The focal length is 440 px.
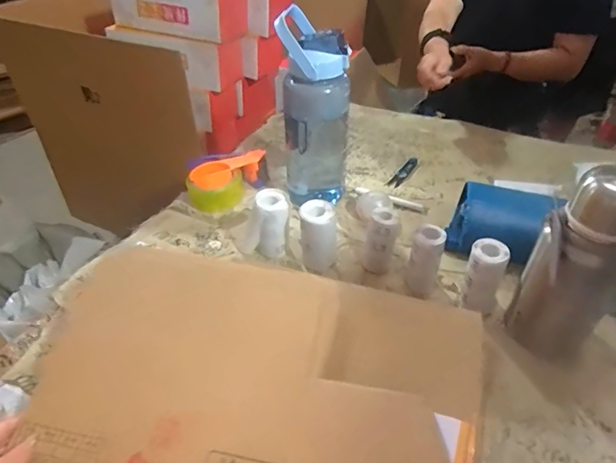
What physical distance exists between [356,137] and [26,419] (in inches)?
33.28

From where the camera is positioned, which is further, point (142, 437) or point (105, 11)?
point (105, 11)

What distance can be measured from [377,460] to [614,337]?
0.41m

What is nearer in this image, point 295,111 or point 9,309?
point 295,111

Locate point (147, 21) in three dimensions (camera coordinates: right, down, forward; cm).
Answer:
(-38.8, -50.6, 105.8)

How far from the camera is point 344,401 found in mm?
398

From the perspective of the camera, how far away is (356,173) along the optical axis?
2.986ft

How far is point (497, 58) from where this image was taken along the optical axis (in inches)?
44.55

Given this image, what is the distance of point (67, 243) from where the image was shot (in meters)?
1.21

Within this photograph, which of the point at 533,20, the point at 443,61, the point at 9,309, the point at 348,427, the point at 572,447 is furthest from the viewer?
the point at 533,20

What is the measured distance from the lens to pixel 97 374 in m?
0.49

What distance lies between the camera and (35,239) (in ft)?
3.89

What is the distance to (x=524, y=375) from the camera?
0.55 m

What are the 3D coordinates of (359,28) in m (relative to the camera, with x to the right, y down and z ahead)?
(0.224, -0.880, 1.903)

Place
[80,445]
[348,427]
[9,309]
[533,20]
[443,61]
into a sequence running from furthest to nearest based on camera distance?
[533,20] → [9,309] → [443,61] → [80,445] → [348,427]

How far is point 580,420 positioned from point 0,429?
0.64 metres

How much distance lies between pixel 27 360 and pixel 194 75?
0.76 meters

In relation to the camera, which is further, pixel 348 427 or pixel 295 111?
pixel 295 111

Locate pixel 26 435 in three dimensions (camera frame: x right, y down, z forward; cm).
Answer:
(-28.9, 20.9, 45.0)

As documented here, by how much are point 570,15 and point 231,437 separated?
57.44 inches

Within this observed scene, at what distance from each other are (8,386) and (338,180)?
1.974 ft

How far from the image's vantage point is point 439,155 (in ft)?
3.15

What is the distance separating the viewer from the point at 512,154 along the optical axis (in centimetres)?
99.0
